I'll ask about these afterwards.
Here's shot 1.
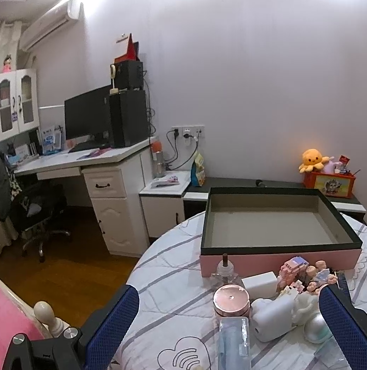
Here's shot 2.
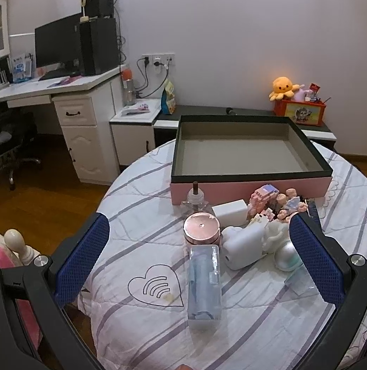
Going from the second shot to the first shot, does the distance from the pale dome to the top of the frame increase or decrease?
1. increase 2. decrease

1

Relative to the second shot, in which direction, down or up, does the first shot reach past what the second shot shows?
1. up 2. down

1

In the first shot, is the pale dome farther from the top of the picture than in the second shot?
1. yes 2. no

1

